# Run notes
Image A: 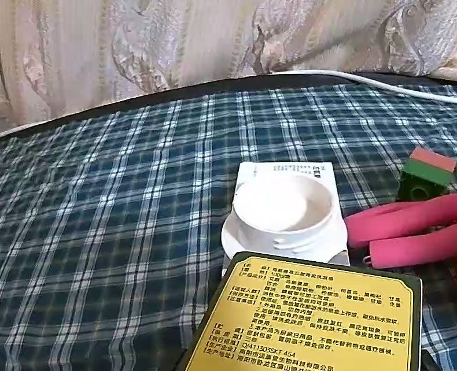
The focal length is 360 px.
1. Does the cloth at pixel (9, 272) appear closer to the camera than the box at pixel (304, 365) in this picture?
No
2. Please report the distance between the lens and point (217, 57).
423 millimeters
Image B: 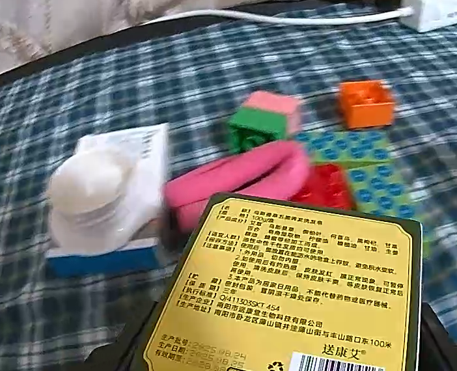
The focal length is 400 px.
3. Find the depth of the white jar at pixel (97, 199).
196 millimeters
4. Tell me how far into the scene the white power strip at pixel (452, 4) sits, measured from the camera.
374 millimeters
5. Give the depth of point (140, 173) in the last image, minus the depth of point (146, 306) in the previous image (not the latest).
50 millimeters
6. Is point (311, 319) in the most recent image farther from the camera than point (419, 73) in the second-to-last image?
No
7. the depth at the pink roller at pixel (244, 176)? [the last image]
206 millimeters
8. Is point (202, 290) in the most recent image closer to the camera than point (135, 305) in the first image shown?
Yes
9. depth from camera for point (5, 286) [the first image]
212 millimeters
